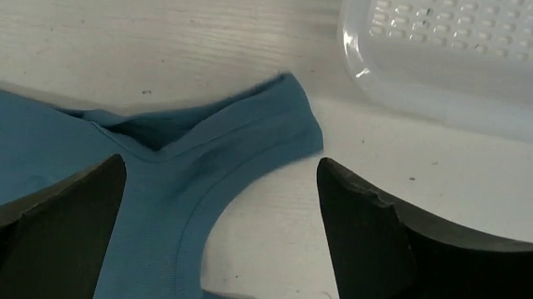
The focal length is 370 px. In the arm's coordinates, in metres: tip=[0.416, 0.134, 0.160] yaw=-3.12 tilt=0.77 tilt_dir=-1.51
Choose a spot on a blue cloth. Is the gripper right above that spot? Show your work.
Blue cloth: at (7, 145)
Going straight down, the gripper lands at: (233, 125)
Gap right in the picture ≈ -0.183 m
Gap up in the picture ≈ -0.019 m
Picture right, in the arm's axes = (cos(yaw), sin(yaw)) = (cos(-3.12), sin(-3.12)) = (-1.000, -0.022)
Picture up, in the arm's axes = (-sin(yaw), cos(yaw)) = (0.022, -1.000)
Move = gap right * picture right + gap up * picture up = -0.183 * (-1.000, -0.022) + (-0.019) * (0.022, -1.000) = (0.183, 0.023) m
New position = tip + move = (0.416, 0.134) + (0.183, 0.023) = (0.599, 0.157) m
Length of the move = sqrt(0.183^2 + 0.023^2) = 0.184 m
Lined up (within 0.02 m)? 0.184 >= 0.02, so no
